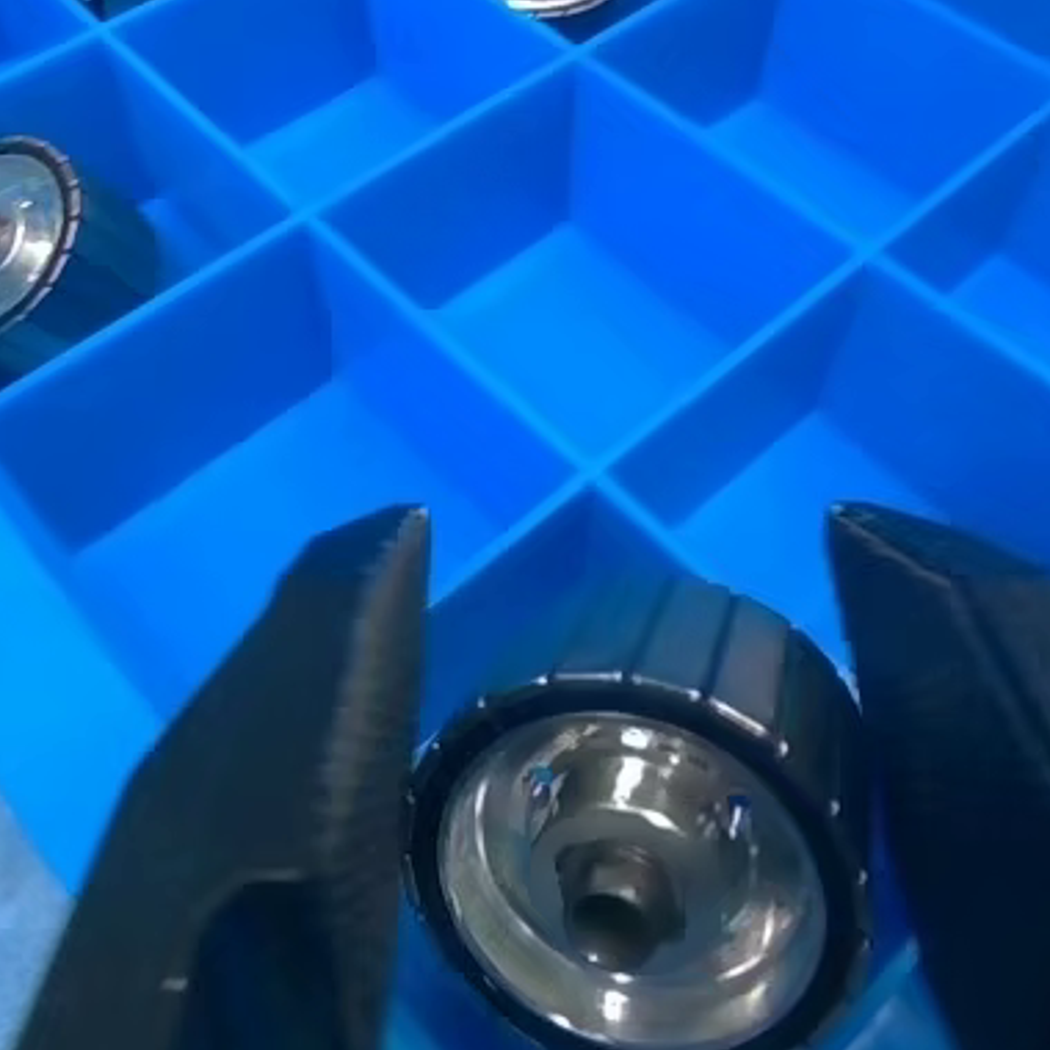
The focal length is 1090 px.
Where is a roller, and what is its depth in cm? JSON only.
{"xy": [636, 824], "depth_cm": 8.2}
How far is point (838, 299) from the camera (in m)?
0.15
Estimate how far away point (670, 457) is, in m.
0.14
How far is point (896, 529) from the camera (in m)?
0.10
